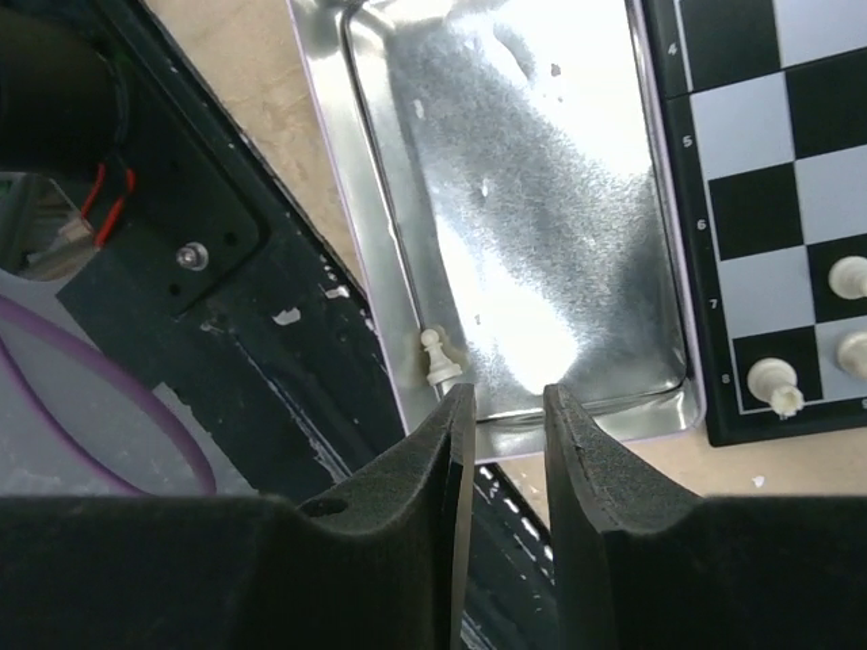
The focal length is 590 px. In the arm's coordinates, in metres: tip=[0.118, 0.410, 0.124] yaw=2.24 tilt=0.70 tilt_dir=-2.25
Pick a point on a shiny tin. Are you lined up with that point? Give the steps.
Shiny tin: at (526, 203)
Going straight down, the gripper lands at: (557, 314)
Gap right in the image ≈ -0.014 m
Gap up in the image ≈ 0.047 m
Image right, in the arm's axes = (cos(yaw), sin(yaw)) = (cos(2.24), sin(2.24)) = (-0.620, 0.784)
Image up, in the arm's axes = (-sin(yaw), cos(yaw)) = (-0.784, -0.620)
Move = gap right × image right + gap up × image up = -0.014 × (-0.620, 0.784) + 0.047 × (-0.784, -0.620) = (-0.028, -0.040) m
Target = tip + move = (0.118, 0.410) + (-0.028, -0.040) = (0.090, 0.370) m
Distance to move = √((-0.028)² + (-0.040)²) = 0.049 m
Lined up (within 0.02 m)? 0.049 ≥ 0.02, so no
